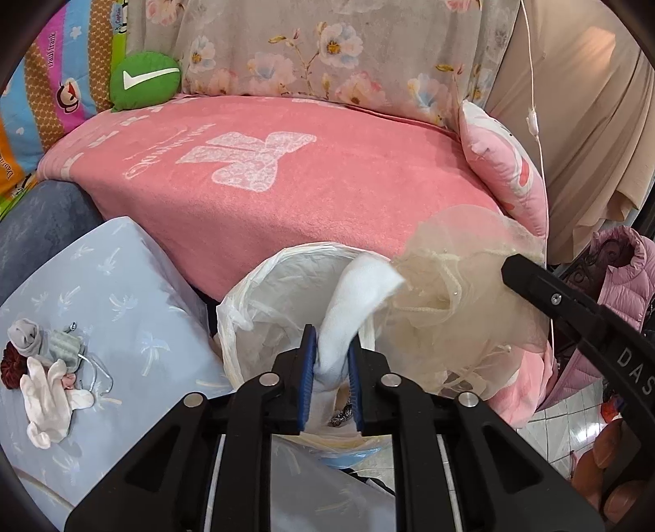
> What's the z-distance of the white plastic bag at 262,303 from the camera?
30.7 centimeters.
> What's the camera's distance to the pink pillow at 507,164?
44.3 centimeters.
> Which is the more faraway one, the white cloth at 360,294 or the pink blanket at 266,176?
The pink blanket.
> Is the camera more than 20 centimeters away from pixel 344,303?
No.
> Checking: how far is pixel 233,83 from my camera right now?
75.7 centimeters.
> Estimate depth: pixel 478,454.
4.4 centimeters.
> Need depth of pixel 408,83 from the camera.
64.1 centimeters.
